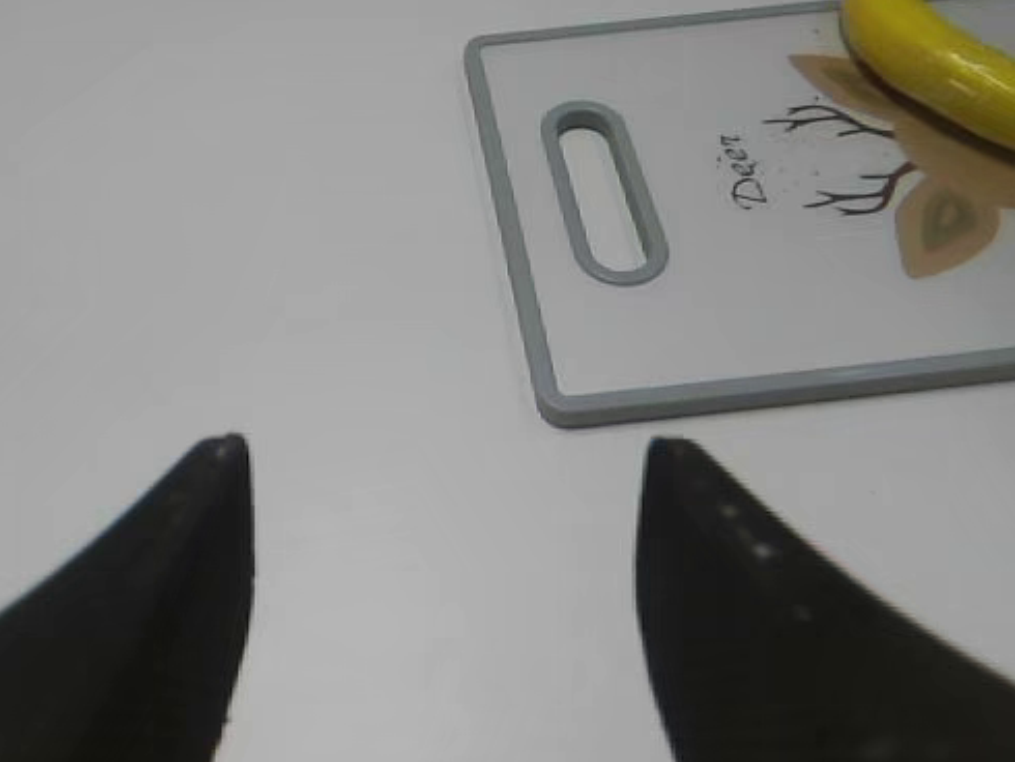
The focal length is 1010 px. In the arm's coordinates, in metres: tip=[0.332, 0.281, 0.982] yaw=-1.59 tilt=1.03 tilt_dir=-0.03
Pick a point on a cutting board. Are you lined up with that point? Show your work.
Cutting board: at (750, 377)
Going straight down, the gripper lands: below the image
Error right in the image ≈ 0.123 m
Error up in the image ≈ 0.153 m
Image right, in the arm's axes = (cos(yaw), sin(yaw)) = (cos(-1.59), sin(-1.59)) = (-0.019, -1.000)
Image up, in the arm's axes = (-sin(yaw), cos(yaw)) = (1.000, -0.019)
Move = error right · image right + error up · image up = 0.123 · (-0.019, -1.000) + 0.153 · (1.000, -0.019) = (0.151, -0.126) m
New position = tip + move = (0.332, 0.281) + (0.151, -0.126) = (0.483, 0.155) m
Distance to move = √(0.151² + (-0.126)²) = 0.197 m
Lined up (within 0.02 m)? 0.197 ≥ 0.02, so no
